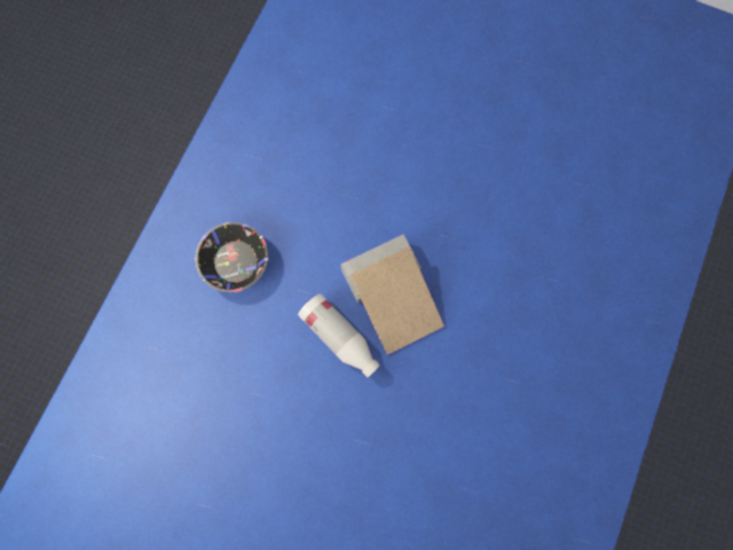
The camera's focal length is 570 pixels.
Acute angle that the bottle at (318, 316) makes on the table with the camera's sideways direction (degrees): 46
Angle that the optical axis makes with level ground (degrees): 77
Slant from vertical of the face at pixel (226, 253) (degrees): 89
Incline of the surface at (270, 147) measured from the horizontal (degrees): 0
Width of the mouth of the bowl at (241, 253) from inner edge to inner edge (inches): 5
